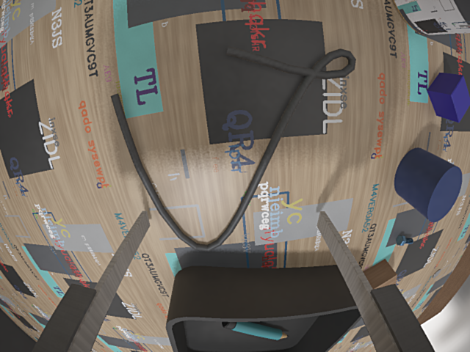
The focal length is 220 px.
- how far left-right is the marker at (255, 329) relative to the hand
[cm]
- Roughly 2.1 centimeters to the right.
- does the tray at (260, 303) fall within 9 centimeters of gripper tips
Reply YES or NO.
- YES
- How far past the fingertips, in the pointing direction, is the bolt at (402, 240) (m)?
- I'd say 0.007 meters.
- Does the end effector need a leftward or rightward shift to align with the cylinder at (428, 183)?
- My answer: right.
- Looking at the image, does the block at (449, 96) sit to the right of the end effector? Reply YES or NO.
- YES
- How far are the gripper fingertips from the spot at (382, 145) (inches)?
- About 4.4 inches straight-line.
